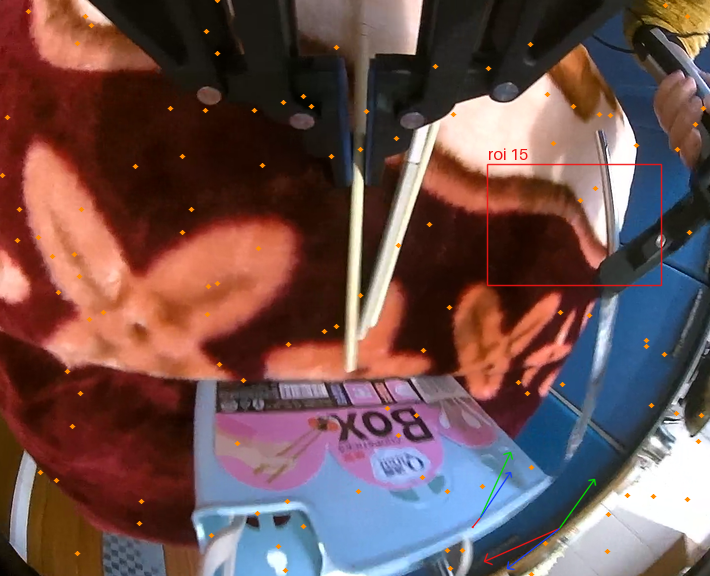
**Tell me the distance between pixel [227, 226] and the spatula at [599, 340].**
17.4 centimeters

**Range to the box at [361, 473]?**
11.6 centimeters

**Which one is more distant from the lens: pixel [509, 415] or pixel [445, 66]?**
Pixel [509, 415]

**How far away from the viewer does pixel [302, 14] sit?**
8.0 centimeters

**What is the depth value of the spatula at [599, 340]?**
10.8 centimeters

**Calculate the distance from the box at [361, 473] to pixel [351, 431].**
2.5 centimeters

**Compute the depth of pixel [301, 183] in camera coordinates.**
11.4 centimeters

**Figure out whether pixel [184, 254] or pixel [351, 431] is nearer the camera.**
Pixel [184, 254]

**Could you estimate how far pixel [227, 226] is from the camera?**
11.0 centimeters

